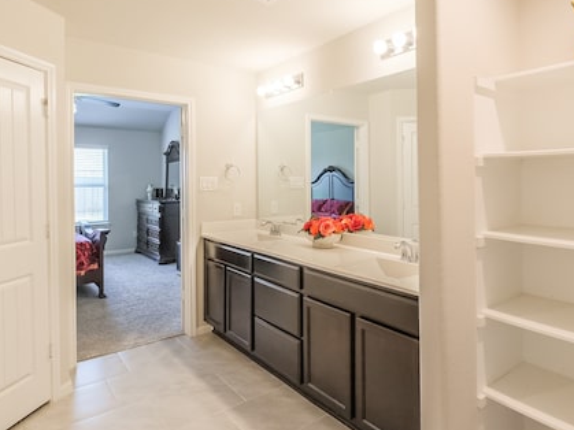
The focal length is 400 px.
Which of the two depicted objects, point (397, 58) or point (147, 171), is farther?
point (147, 171)

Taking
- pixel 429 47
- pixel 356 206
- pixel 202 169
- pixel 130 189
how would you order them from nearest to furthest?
pixel 429 47, pixel 356 206, pixel 202 169, pixel 130 189

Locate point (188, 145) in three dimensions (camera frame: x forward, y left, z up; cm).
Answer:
(370, 86, 64)

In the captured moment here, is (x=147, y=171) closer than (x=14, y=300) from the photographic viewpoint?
No

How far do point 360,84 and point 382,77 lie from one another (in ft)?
0.71

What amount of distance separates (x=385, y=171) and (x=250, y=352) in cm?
174

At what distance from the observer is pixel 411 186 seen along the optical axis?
2.50m

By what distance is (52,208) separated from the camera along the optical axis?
111 inches

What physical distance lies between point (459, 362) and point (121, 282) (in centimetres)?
521

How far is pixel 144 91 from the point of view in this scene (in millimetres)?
3470

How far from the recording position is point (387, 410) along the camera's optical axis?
1988mm

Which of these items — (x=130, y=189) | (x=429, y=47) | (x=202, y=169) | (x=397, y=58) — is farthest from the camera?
(x=130, y=189)

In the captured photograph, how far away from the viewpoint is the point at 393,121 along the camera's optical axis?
2.55 meters

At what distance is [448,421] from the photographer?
1.57 metres

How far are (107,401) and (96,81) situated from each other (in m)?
2.31

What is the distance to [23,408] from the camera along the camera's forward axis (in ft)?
8.84

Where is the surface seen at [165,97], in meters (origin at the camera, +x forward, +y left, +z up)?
(3.56, 1.03, 1.03)

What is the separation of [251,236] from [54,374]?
64.8 inches

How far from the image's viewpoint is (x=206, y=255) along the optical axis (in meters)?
3.81

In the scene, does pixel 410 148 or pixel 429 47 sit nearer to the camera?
pixel 429 47

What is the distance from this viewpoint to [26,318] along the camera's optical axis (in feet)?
8.87

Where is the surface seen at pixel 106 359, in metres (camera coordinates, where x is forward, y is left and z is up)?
(3.46, 1.38, -1.12)

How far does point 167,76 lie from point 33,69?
112 cm
